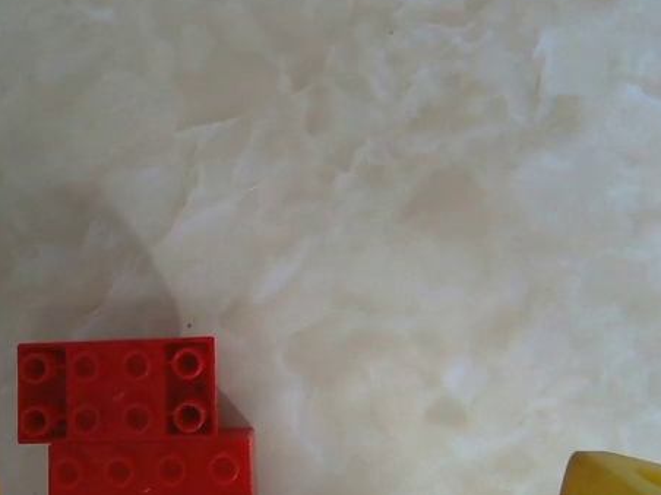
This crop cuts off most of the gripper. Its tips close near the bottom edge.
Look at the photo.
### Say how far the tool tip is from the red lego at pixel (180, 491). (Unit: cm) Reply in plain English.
My estimate: 9.3 cm.

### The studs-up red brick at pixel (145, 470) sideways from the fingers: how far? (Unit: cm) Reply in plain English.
For the studs-up red brick at pixel (145, 470): 4.0 cm to the left.

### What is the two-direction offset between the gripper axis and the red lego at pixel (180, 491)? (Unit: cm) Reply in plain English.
The alignment correction needed for the red lego at pixel (180, 491) in gripper coordinates is 3.0 cm to the left and 6.6 cm down.

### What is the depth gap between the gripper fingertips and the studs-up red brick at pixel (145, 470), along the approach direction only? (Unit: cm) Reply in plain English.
About 6.2 cm, forward only.

